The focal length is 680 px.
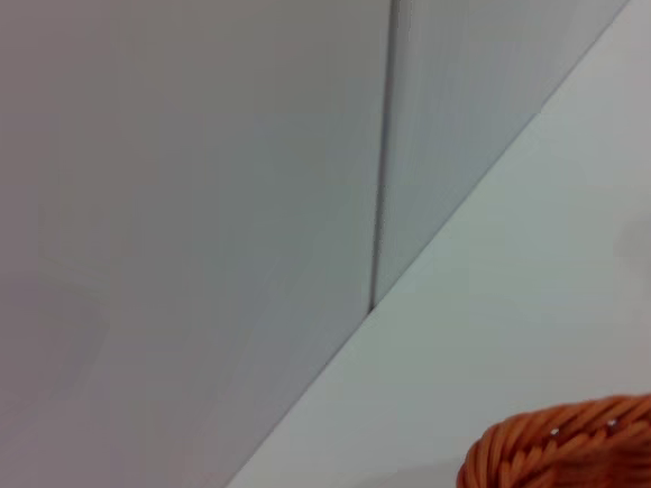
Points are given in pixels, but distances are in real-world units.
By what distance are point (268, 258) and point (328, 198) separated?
0.036 m

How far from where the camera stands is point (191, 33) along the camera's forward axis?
164 mm

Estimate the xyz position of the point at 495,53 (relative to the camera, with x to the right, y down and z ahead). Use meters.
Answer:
(0.086, -0.097, 0.350)

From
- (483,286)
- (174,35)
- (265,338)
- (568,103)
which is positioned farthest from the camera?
(568,103)

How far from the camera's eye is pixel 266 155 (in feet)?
0.708

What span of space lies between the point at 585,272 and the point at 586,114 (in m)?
0.150

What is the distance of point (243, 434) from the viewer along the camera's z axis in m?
0.294

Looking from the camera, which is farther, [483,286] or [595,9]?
[595,9]

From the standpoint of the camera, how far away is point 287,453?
0.308 metres

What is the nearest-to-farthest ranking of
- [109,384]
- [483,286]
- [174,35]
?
[174,35] < [109,384] < [483,286]

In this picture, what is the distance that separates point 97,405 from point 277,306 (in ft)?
0.287

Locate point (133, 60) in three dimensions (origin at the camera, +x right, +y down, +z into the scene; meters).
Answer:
(-0.043, -0.041, 0.154)

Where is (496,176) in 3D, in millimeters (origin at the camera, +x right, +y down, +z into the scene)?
(109, -43, 438)

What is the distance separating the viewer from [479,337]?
35.1 centimetres

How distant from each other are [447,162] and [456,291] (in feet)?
0.230

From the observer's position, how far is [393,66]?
26.0 cm

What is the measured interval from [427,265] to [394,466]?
122 millimetres

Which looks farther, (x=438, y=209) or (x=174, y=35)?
(x=438, y=209)

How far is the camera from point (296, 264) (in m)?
0.269

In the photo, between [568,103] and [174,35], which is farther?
[568,103]

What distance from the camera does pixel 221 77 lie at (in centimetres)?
18.1

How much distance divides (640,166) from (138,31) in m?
0.378

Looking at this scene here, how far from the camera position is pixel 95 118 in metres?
0.154
